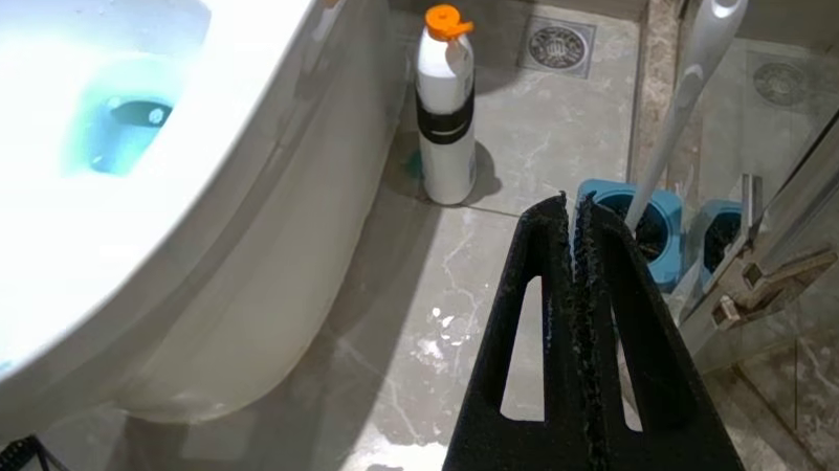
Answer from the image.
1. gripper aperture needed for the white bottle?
around 0.058 m
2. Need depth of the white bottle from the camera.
around 0.675 m
